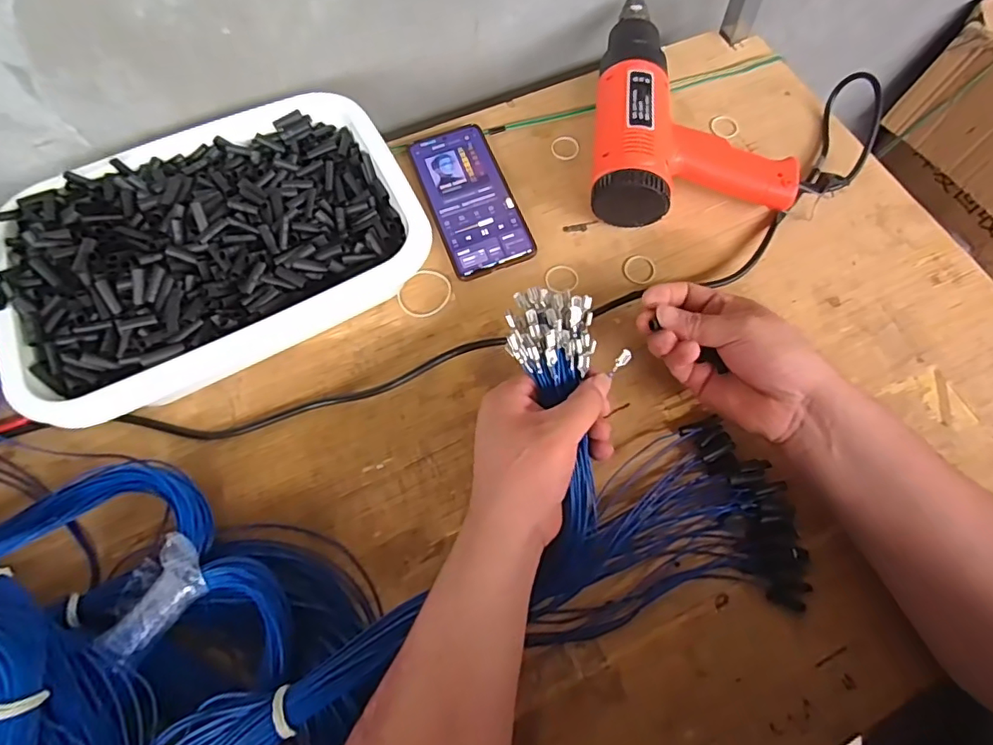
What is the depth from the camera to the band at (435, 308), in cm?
49.3
